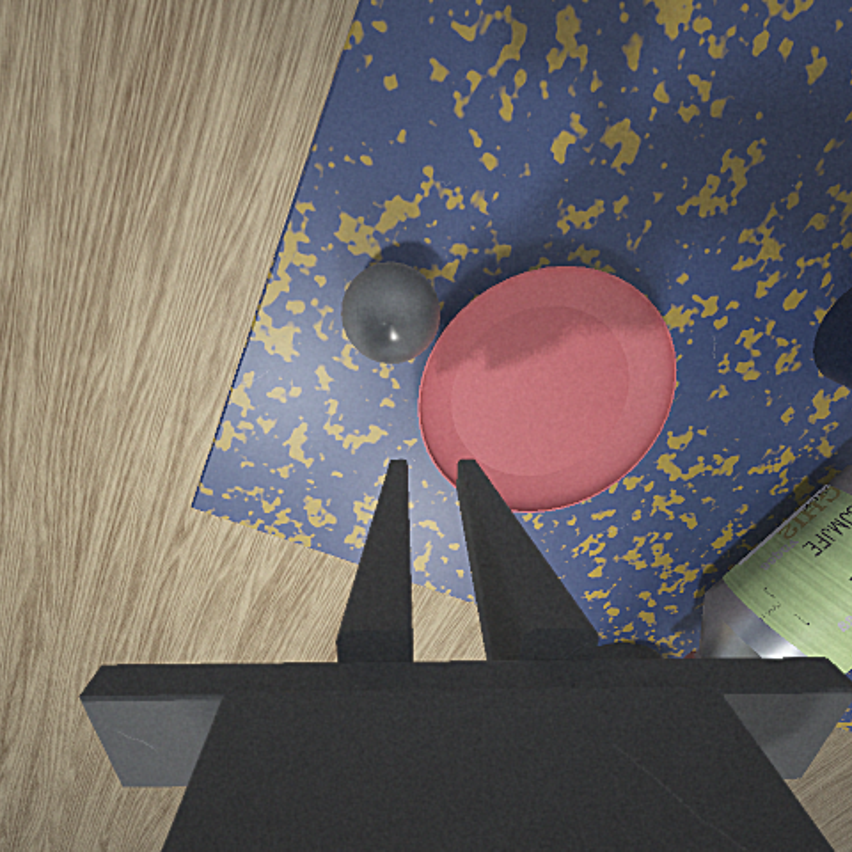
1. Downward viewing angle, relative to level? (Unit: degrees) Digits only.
66
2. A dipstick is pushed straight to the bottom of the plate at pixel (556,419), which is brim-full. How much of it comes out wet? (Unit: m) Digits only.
0.010
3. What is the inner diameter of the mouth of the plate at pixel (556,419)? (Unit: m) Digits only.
0.129
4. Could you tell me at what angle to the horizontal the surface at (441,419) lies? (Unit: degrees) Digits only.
21
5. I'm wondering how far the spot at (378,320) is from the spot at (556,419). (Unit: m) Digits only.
0.118
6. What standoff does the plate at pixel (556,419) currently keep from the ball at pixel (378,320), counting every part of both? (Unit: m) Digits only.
0.006
